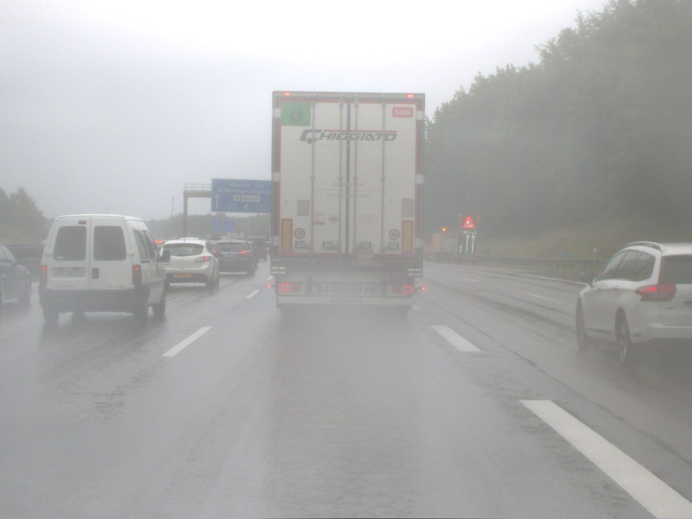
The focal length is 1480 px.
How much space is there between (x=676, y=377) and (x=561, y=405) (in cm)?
273

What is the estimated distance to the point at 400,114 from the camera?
24.9m

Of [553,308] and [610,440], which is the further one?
[553,308]

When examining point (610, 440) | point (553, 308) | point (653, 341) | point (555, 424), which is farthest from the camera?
point (553, 308)

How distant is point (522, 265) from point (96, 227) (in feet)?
23.5

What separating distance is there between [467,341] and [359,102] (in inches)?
206

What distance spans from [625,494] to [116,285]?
16938 millimetres

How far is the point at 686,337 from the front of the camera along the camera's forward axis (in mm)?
15763

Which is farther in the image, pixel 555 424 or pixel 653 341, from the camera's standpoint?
pixel 653 341

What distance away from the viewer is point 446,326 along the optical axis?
81.6ft

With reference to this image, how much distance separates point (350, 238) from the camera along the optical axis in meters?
24.9

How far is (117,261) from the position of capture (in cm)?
2487

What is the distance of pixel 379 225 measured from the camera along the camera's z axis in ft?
81.8

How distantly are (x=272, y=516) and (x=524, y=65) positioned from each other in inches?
336

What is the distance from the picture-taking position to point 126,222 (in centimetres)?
2497

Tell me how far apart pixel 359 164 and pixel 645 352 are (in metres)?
9.68

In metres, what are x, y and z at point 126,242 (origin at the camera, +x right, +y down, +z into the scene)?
(-3.68, -0.28, 24.95)

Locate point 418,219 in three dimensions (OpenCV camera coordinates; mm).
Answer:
(1215, -660, 24996)

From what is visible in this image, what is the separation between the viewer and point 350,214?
24923 mm

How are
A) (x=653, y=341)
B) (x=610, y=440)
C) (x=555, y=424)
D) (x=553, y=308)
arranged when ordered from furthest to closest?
(x=553, y=308) > (x=653, y=341) > (x=555, y=424) > (x=610, y=440)

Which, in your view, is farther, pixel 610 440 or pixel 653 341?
pixel 653 341

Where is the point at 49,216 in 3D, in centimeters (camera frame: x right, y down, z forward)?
(-495, -71, 2488)

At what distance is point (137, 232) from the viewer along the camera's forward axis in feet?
82.0
